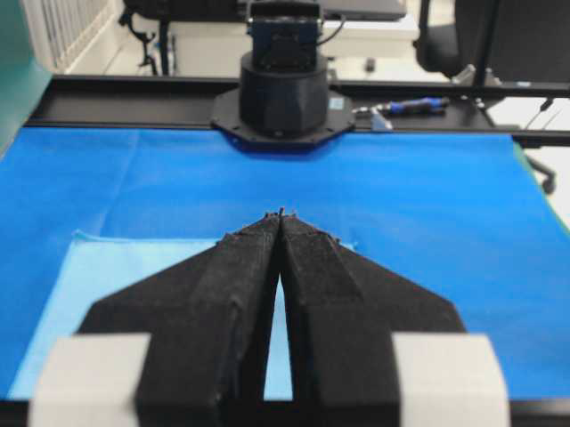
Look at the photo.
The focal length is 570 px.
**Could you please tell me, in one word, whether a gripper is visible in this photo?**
Yes

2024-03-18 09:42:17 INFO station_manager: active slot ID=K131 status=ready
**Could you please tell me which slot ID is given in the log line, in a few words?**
The slot ID is K131.

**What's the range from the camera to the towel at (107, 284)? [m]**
0.121 meters

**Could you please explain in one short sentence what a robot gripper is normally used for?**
It is normally used for grasping and holding objects.

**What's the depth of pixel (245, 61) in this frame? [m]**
0.726 meters

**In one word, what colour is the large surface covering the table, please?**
Blue

